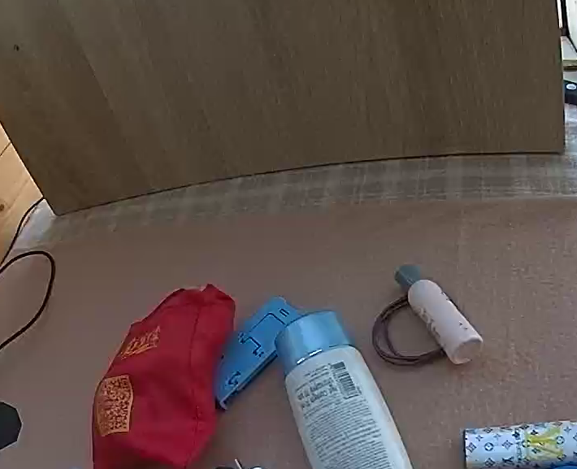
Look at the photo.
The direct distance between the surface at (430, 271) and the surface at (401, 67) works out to 14.9 centimeters.
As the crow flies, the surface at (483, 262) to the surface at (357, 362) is 10.5 centimeters.
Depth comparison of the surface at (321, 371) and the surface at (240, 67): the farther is the surface at (240, 67).
